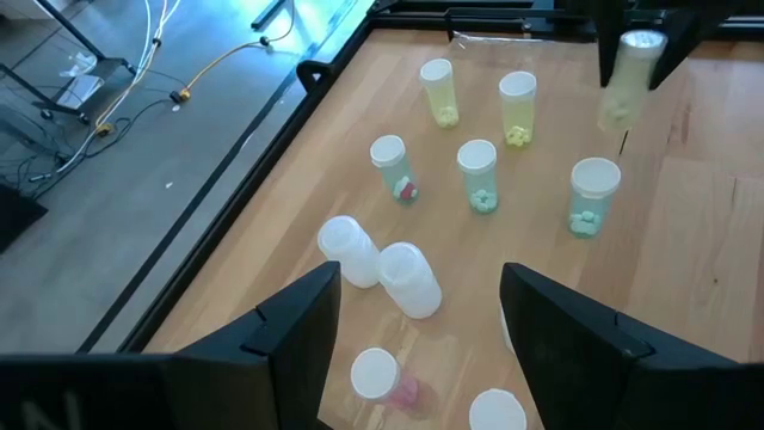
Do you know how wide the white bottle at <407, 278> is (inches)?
about 1.2 in
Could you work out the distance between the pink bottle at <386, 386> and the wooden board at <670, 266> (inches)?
about 13.3 in
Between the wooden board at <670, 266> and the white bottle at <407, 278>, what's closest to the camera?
the white bottle
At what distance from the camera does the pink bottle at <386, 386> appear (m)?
about 0.204 m
